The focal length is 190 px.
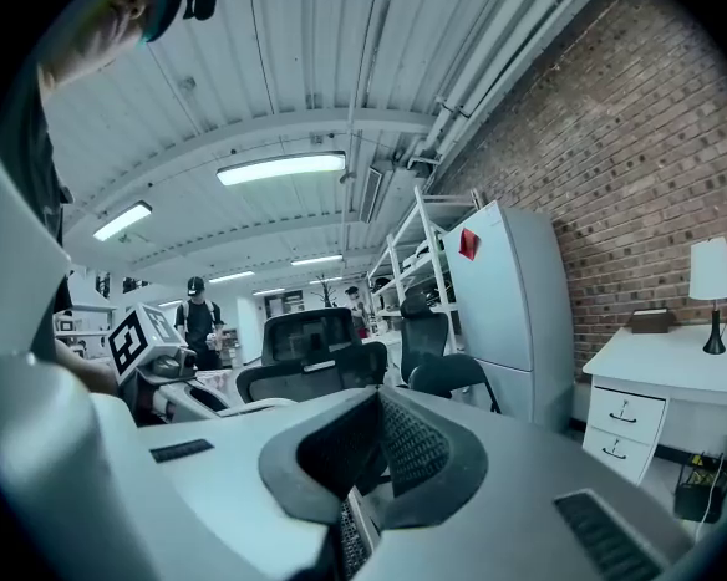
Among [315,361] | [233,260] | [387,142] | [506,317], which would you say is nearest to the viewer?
[315,361]

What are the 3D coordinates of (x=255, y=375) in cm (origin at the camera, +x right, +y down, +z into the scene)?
(-32.5, 24.9, 49.3)

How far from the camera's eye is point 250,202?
239.2cm

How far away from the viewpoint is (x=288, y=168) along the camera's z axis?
1.52m

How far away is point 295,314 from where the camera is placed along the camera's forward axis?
0.55 metres

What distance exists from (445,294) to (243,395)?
49.42 inches

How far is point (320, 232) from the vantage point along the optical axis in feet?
12.21

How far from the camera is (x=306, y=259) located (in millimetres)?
4078

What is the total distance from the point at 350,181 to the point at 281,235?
2.22 meters

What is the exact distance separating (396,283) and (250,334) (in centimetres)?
352.8

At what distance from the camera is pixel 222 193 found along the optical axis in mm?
2020

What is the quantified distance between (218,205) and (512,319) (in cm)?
345.6

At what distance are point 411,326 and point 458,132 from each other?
1.76 metres

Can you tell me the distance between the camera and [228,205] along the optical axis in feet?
7.60

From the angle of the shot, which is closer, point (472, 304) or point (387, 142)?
point (472, 304)

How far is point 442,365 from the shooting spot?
2.949ft

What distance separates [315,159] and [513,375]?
2.15 meters

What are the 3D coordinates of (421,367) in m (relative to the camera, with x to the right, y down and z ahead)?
(0.297, 0.402, 0.896)

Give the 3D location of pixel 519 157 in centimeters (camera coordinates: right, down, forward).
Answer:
(113.5, -101.2, 94.5)

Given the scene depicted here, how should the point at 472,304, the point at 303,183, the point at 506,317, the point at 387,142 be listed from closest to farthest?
the point at 506,317
the point at 472,304
the point at 387,142
the point at 303,183

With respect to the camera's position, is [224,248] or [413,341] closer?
[413,341]

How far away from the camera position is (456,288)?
117.0cm

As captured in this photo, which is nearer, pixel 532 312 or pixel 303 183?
pixel 532 312
